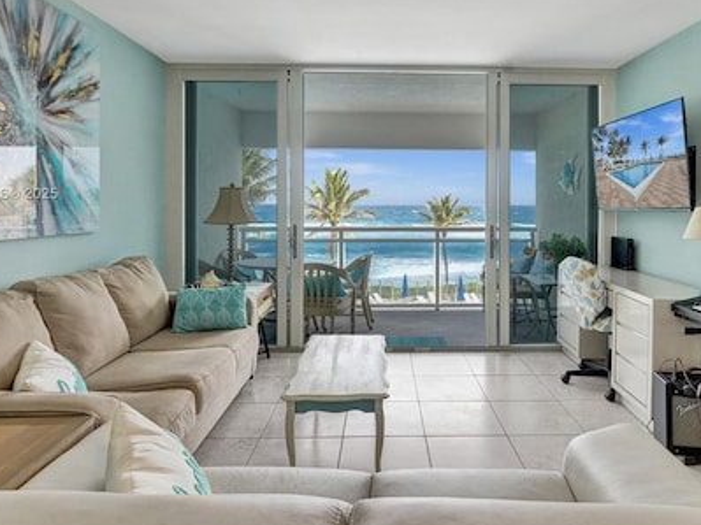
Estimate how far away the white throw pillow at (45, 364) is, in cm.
194.5
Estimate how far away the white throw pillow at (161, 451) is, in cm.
107.2
